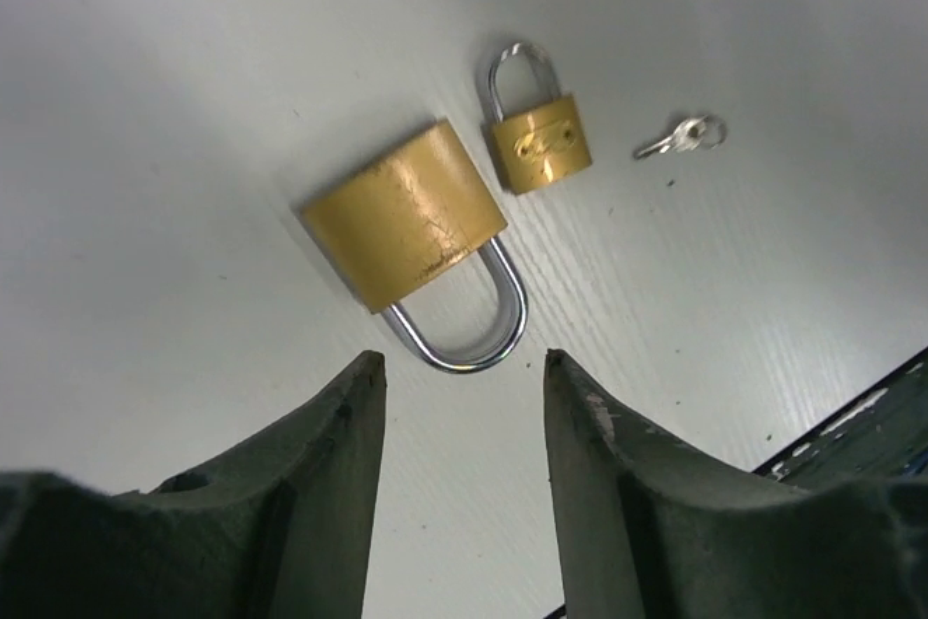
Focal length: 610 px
<question>If the small silver key at column 699, row 135 got shoved toward the padlock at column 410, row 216, would it move to the right from the camera's view?
Options: yes | no</question>
<answer>no</answer>
<question>If this photo were rotated 90 degrees clockwise, would the small silver key at column 699, row 135 end up nearer the top or bottom?
Options: bottom | top</question>
<answer>bottom</answer>
